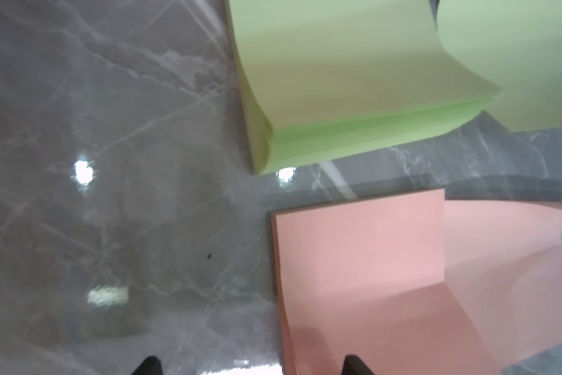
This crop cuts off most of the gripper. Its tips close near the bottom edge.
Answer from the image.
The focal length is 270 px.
how far in front of the tool tip is the loose pink page at [527, 273], along the approach
A rough figure will do.
Answer:
5 cm
In gripper-forward terms, how far away is the curled green page at [553, 51] from the tips? A rough figure will do.
Answer:
7 cm
how much up/down does the arm need to go, in the tool frame, to face the curled green page at [553, 51] straight on
A rough figure will do.
Answer:
10 cm up
Is the curled green page at [553, 51] left or right of the gripper, and by how much? A rough figure will do.
Answer:
13 cm right
How far is the loose pink page at [527, 273] displaced sideways from the gripper fingers? A rough figure will do.
Answer:
14 cm right
